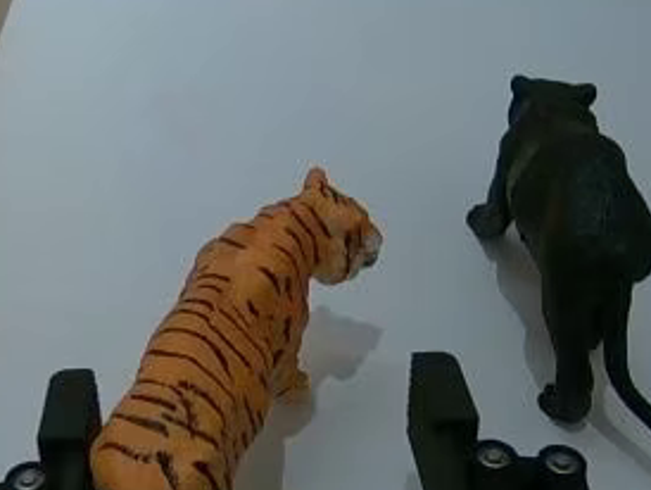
1. Pixel (374, 322) and pixel (77, 450): which of them is farther from the lens?
pixel (374, 322)
2. Pixel (3, 15) and pixel (51, 236): which of them is farther from the lens?
pixel (3, 15)
3. Pixel (60, 124) and pixel (72, 298): which of them is farther from the lens?
pixel (60, 124)
4. Find the distance between pixel (77, 450) and pixel (3, 15). [cm] Digits only.
22.1
5. How far does pixel (435, 312) lie from the point of view of this shot, in cm? Digits only.
25.8
6. In three-dimensional space, how far apart are pixel (51, 236) and pixel (435, 312), in cm? Digits only.
10.9
7. Estimate the distance that separates pixel (72, 298) and pixel (60, 124). [cm] Digits only.
7.2
